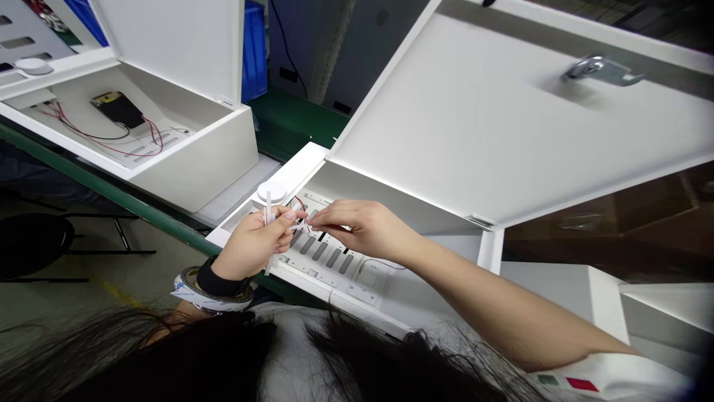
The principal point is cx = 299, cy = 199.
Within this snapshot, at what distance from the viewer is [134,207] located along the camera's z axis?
486 mm

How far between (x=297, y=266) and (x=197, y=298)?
32.5cm

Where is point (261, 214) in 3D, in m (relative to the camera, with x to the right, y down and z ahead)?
(-0.049, 0.025, 0.224)

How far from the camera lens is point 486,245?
0.313 meters

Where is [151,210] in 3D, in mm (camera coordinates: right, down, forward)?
(-415, 43, 492)

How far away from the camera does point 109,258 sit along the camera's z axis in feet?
3.718

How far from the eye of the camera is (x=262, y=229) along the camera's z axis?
0.203 m

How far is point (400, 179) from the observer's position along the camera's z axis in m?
0.334

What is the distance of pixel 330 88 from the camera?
0.840 m

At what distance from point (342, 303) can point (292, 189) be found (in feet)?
0.751

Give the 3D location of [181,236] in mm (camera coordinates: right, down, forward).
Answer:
(-321, 134, 478)

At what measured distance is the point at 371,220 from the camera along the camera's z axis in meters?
0.174

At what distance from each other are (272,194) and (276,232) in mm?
100

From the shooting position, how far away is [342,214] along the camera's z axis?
192mm

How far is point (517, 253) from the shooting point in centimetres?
58.5
